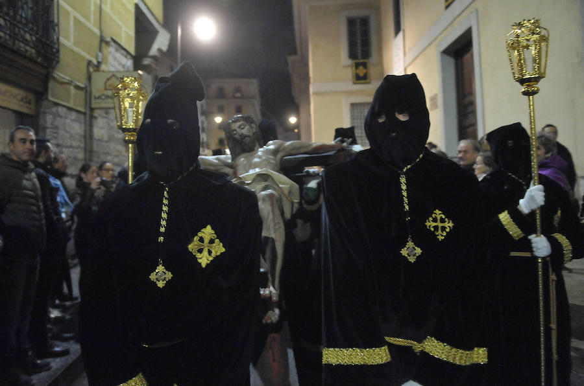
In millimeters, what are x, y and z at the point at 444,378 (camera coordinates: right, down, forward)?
(753, 916, 2057)

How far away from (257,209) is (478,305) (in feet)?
3.97

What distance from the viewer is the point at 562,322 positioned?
9.13 feet

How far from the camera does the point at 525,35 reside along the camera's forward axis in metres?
2.74

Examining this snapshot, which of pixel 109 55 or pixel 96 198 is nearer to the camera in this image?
pixel 96 198

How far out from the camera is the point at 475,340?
2.07 meters

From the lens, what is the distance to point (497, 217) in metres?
2.84

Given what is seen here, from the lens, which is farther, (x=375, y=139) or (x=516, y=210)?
(x=516, y=210)

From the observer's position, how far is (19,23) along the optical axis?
6602 mm

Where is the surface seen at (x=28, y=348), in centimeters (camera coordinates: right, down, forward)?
(-240, 142, 379)

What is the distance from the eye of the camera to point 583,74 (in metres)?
5.31

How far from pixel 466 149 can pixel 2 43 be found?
6.55 m

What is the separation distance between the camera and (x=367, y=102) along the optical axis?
16.7m

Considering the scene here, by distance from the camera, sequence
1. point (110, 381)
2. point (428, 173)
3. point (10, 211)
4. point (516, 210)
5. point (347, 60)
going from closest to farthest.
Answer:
1. point (110, 381)
2. point (428, 173)
3. point (516, 210)
4. point (10, 211)
5. point (347, 60)

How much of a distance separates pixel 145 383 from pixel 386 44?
1598cm

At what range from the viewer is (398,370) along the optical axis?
2.22m

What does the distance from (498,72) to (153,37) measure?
1070 centimetres

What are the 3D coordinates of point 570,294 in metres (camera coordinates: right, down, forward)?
(2.99, 1.09, 4.48)

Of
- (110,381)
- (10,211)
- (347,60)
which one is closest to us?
(110,381)

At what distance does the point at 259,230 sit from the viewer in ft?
6.95

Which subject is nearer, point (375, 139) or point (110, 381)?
point (110, 381)

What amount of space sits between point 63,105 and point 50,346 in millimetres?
5288

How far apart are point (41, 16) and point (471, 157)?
7.31 m
